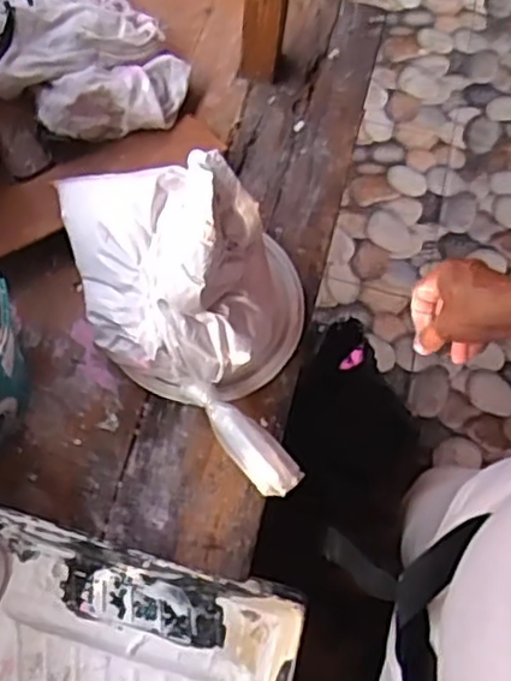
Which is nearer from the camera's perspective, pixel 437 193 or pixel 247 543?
pixel 247 543

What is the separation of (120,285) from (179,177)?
10.7 centimetres

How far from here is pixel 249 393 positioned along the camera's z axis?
66.0cm

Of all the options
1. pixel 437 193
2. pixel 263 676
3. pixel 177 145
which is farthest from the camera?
pixel 437 193

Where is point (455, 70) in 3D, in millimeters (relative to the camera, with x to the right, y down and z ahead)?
(463, -640, 1787)

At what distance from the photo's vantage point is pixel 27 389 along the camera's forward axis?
0.658 meters

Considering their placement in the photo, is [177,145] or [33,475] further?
[177,145]

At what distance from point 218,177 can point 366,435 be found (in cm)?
87.3

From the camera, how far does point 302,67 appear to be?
0.806 metres

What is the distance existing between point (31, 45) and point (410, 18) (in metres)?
1.329

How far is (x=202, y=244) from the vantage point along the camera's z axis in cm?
54.7

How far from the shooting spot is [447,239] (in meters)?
1.620

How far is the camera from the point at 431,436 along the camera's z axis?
1.449 m

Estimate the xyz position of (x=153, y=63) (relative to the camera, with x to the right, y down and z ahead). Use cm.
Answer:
(-10.6, -28.6, 74.5)

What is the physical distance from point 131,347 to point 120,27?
0.365 meters

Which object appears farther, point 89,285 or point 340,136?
point 340,136

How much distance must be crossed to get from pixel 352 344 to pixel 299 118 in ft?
2.068

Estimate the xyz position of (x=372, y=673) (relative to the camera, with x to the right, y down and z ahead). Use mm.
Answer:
(192, 565, 1343)

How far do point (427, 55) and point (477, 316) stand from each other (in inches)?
54.79

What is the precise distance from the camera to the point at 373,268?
157.9 centimetres

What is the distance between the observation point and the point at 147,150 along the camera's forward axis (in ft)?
2.410

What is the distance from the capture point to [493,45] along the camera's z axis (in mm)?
1846

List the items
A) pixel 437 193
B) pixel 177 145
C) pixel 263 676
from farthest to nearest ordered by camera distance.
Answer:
1. pixel 437 193
2. pixel 177 145
3. pixel 263 676
